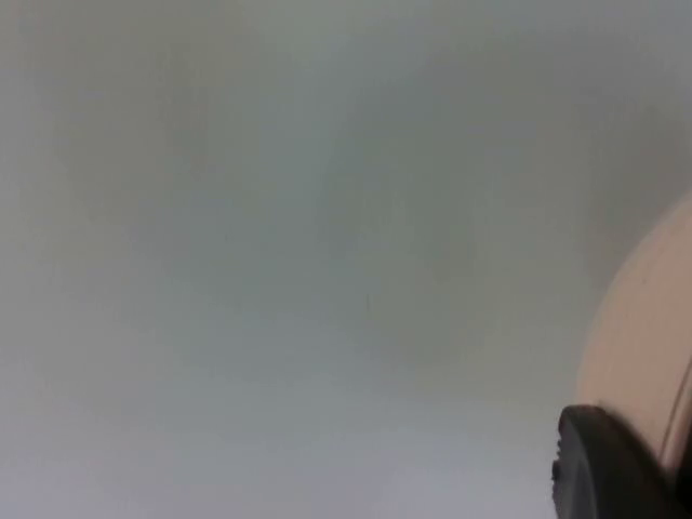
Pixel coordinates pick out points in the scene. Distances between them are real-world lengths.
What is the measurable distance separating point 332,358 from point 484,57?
0.12 meters

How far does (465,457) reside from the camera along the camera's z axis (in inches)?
9.45

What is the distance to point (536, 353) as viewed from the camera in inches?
9.48

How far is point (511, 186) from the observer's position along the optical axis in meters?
0.24

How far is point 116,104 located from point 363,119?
0.270 feet

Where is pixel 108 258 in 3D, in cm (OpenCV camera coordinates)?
(-8.1, -0.4, 22.3)

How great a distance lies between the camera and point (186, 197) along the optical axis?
0.23m

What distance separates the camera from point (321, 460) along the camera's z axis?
23.5 centimetres

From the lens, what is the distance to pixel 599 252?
0.24m

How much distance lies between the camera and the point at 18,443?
22.3 cm

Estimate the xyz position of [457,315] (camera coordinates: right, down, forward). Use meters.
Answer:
(0.039, 0.016, 0.237)

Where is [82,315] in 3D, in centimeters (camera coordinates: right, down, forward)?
(-8.9, 1.5, 22.3)

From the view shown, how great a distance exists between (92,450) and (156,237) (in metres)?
0.07

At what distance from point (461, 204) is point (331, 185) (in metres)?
0.05

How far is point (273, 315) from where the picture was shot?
23.0 centimetres

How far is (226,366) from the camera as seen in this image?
23.0 centimetres

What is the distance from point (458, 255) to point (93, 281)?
0.13m

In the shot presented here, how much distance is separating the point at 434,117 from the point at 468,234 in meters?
0.04
